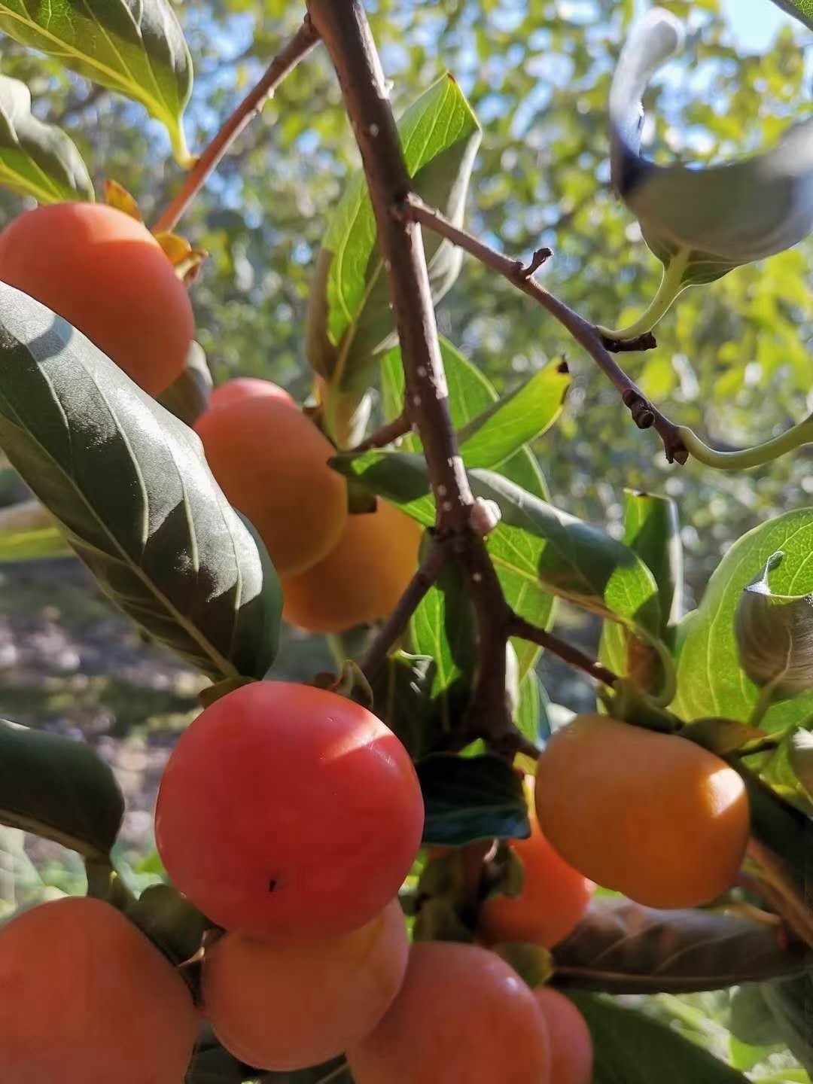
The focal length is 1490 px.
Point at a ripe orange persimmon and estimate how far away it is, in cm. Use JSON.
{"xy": [290, 812], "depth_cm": 35.9}
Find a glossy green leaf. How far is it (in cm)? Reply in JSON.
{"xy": [527, 542], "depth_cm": 47.4}
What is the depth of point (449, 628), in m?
0.488
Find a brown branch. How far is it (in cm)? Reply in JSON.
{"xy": [555, 310], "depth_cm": 42.2}
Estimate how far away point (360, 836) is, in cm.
36.3
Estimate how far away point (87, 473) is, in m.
0.375
